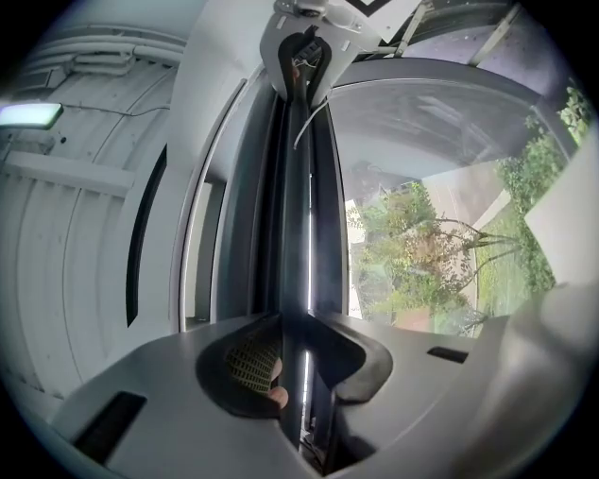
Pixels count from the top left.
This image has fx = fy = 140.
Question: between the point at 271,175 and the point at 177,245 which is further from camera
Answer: point at 177,245

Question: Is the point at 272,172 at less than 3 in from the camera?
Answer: no

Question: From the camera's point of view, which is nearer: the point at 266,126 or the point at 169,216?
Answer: point at 266,126

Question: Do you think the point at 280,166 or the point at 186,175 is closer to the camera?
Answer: point at 280,166

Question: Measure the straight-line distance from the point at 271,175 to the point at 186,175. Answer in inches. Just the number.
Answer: 31.5

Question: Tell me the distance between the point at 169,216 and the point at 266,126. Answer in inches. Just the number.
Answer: 27.8

